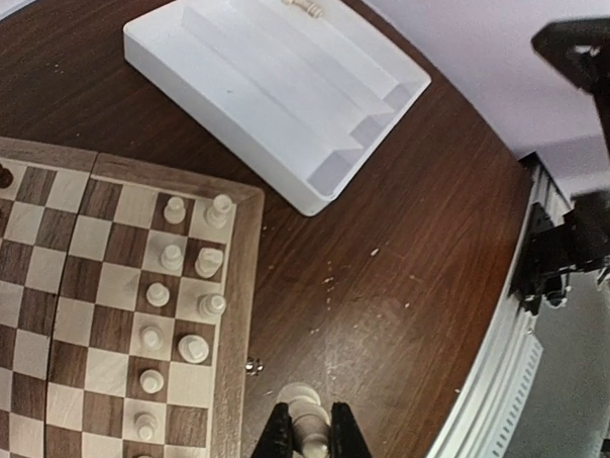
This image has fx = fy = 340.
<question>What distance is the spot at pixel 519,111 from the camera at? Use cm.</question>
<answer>~49.7cm</answer>
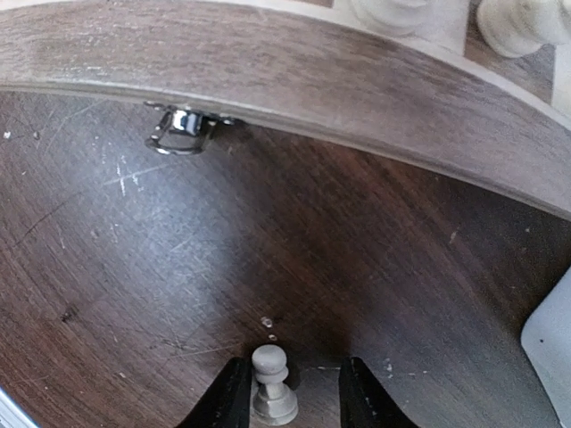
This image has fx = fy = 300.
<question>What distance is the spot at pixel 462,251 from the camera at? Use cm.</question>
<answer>~8.9cm</answer>
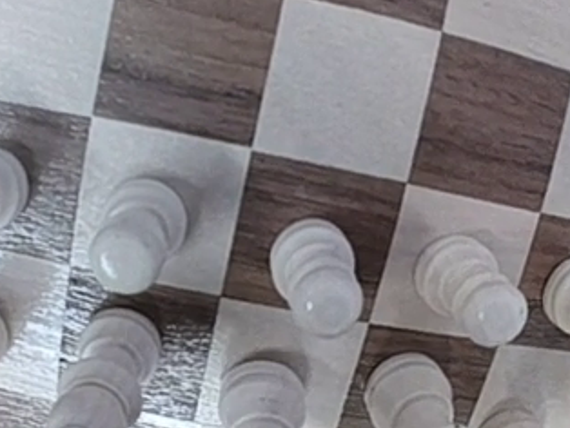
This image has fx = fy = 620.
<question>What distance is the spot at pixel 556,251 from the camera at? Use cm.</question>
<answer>~12.4cm</answer>
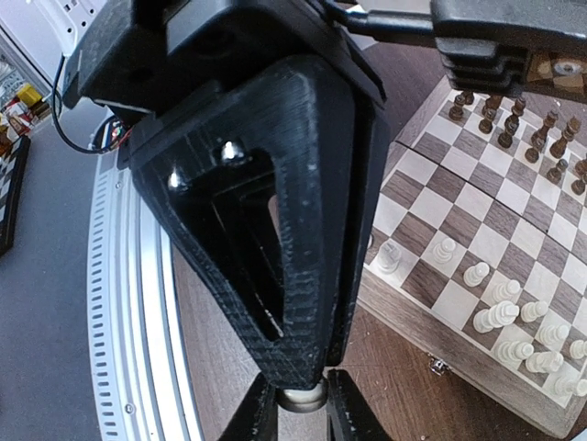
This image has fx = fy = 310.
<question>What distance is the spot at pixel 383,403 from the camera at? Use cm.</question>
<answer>~21.4cm</answer>
